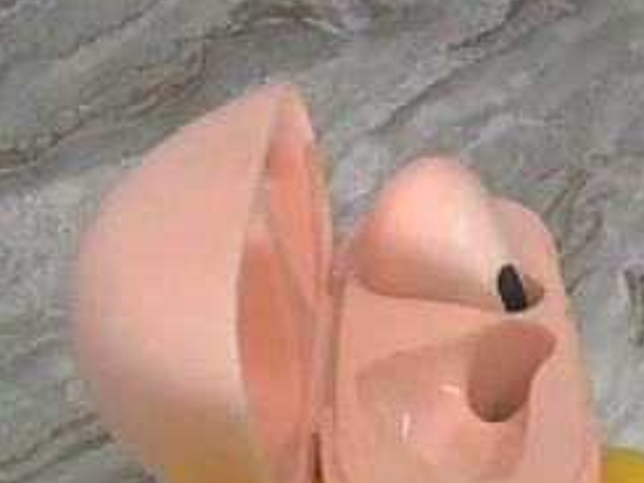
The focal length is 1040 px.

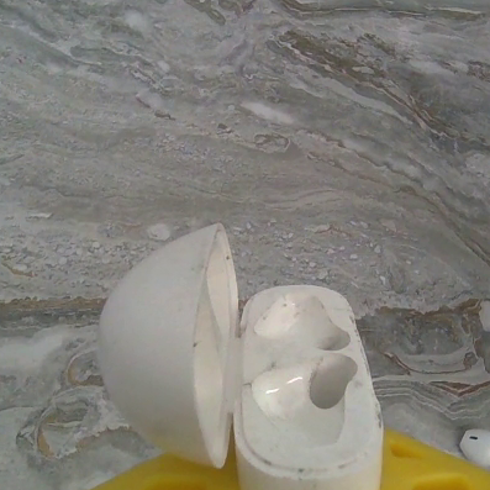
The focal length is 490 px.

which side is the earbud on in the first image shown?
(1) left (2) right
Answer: 2
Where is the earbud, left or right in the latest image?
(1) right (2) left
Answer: 1
